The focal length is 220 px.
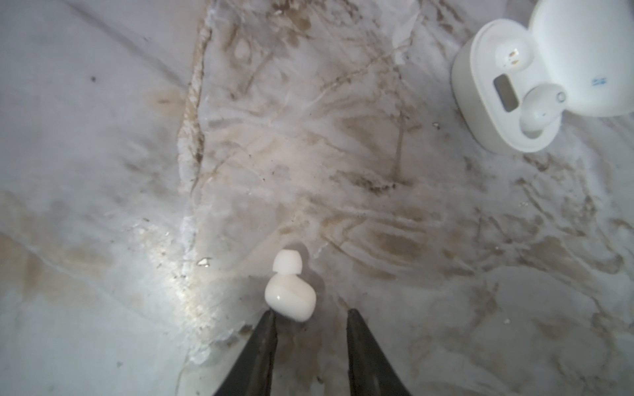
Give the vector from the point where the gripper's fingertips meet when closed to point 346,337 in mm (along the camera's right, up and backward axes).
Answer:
(15, -10, -7)

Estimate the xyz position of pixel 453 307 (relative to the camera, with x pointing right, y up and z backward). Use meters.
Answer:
(0.072, -0.052, -0.112)

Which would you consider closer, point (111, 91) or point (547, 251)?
point (111, 91)

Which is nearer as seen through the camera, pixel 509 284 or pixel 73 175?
pixel 73 175

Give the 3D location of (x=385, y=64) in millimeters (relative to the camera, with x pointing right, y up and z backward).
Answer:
(36, 61, -110)

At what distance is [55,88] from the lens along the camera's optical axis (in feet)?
0.287

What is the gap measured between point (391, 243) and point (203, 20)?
127mm

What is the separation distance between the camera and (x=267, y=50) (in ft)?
0.331

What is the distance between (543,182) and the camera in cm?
12.3

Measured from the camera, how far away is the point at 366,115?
0.108 m

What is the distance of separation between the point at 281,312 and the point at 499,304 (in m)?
0.114

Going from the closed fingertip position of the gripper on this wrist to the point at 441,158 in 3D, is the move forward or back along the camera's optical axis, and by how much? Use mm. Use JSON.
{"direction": "forward", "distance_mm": 18}

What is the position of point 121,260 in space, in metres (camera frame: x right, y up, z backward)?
(-0.077, -0.024, -0.089)

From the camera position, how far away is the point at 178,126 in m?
0.094

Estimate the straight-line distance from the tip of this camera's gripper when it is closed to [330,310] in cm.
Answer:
1.0

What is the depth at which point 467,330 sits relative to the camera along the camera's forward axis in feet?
0.370

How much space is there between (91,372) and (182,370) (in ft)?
0.108

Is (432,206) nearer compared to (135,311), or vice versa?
(135,311)

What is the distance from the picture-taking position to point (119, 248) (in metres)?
0.089

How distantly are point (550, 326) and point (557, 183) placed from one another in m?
0.073

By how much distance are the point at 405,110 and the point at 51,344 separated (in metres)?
0.176

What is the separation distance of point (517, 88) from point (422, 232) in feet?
0.246

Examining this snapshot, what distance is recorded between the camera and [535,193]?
12.2 cm

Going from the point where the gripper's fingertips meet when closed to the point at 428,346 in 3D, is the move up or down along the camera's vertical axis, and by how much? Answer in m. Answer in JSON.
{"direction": "down", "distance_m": 0.018}

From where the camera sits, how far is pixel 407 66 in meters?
0.112
